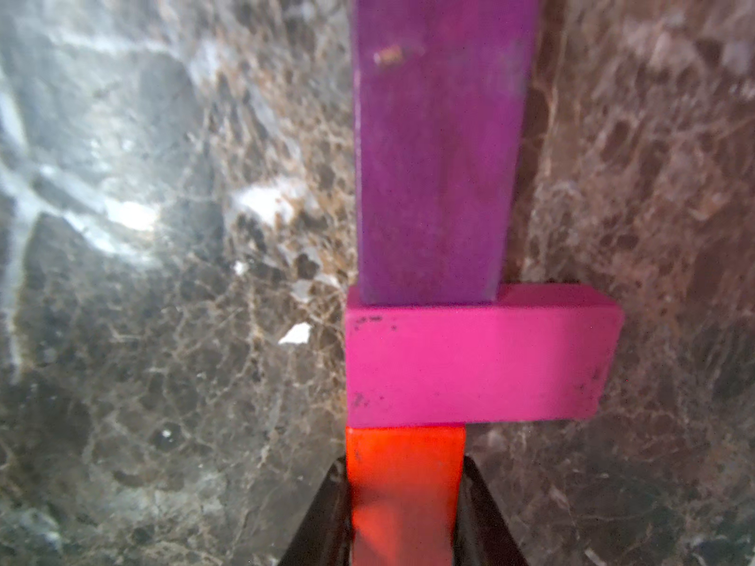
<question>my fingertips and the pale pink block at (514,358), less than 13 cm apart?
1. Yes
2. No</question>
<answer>1. Yes</answer>
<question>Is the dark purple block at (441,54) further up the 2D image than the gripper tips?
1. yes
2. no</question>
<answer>1. yes</answer>
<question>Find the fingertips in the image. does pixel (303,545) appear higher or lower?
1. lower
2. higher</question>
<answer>1. lower</answer>
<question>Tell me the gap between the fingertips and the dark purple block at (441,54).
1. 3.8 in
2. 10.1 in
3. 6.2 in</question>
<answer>1. 3.8 in</answer>
